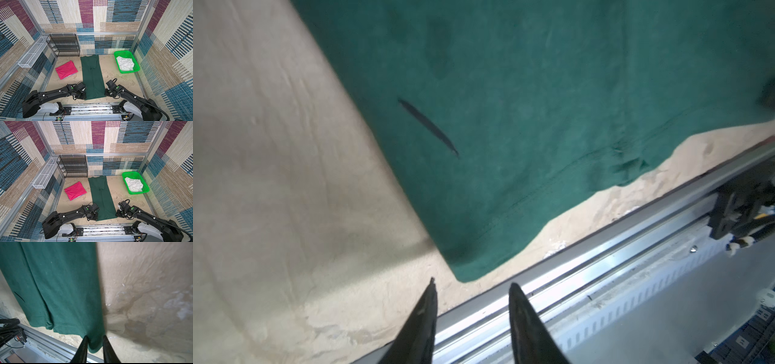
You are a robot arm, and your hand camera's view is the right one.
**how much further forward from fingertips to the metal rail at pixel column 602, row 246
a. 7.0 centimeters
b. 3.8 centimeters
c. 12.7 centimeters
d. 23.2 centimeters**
a. 7.0 centimeters

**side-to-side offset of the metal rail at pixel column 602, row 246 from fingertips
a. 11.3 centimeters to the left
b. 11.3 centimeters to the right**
b. 11.3 centimeters to the right

